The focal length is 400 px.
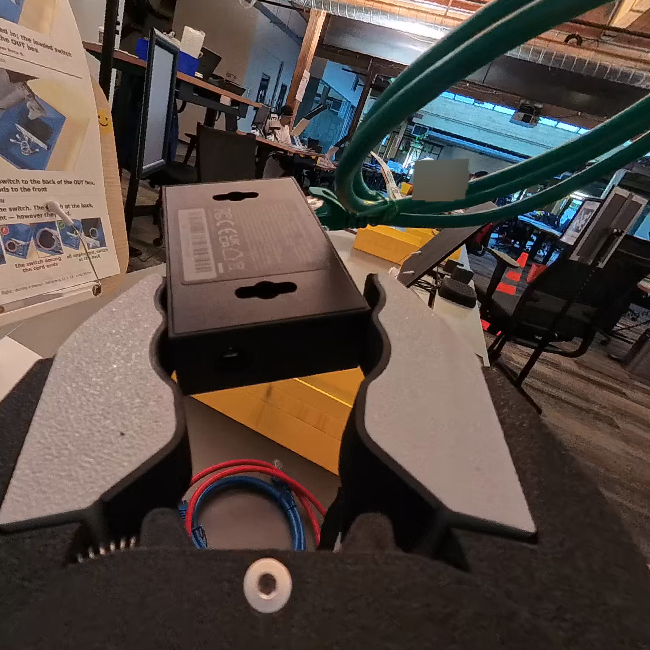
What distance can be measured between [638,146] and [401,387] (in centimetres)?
11.3

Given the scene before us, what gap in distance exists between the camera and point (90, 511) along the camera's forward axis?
5.8cm

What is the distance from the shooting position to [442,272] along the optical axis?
1901 mm

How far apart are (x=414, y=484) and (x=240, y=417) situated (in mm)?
458

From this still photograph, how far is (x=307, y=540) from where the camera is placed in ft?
1.331

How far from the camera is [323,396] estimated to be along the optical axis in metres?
0.452

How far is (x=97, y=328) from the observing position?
92 mm

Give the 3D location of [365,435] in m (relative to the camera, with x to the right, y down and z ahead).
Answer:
(0.007, 0.020, 0.075)

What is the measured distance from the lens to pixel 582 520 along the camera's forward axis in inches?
2.71

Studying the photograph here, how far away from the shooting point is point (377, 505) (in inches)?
2.92

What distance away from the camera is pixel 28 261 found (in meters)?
0.325

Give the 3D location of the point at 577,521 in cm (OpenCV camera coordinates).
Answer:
(3.7, 2.9, 6.8)

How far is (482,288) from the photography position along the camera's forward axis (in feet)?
7.868

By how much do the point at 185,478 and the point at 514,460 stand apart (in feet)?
0.194

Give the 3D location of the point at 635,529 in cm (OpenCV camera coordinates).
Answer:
(126.9, 84.6, 193.3)
